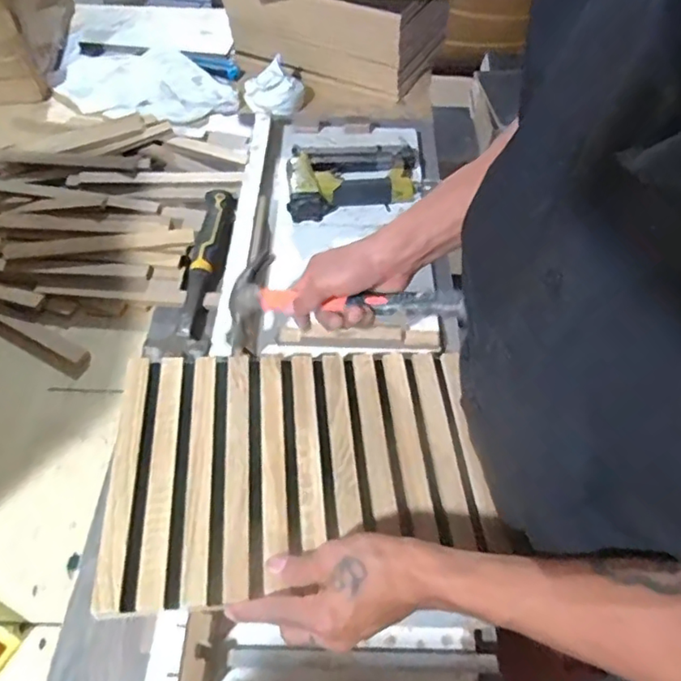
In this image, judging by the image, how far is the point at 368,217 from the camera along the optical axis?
2.597 feet

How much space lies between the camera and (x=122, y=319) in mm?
692

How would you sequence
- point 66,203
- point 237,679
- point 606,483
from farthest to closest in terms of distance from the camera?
point 66,203
point 237,679
point 606,483

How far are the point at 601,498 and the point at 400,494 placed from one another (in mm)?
204

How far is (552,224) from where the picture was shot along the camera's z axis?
289 mm

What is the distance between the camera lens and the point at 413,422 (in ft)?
1.864

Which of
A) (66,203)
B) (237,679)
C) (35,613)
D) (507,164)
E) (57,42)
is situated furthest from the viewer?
(57,42)

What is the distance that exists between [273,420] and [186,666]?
20.9cm

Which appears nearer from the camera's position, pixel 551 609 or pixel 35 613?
pixel 551 609

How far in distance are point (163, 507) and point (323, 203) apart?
449 mm

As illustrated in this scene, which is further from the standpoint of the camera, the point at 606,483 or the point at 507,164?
the point at 507,164

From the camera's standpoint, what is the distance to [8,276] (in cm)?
70.0

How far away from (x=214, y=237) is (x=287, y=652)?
480 mm

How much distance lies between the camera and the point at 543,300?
30.5 cm

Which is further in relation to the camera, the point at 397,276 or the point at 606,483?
the point at 397,276

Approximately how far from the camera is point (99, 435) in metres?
0.599

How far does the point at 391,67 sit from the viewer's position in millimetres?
977

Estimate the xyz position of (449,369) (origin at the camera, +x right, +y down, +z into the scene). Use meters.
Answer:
(0.114, 0.030, 0.603)

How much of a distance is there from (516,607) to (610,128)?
0.287 meters

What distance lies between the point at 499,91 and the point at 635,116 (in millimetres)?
2038

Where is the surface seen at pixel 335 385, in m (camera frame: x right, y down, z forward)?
(-0.005, 0.045, 0.572)

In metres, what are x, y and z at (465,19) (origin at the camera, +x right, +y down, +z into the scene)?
(0.497, -1.276, 2.286)

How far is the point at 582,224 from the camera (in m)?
0.259
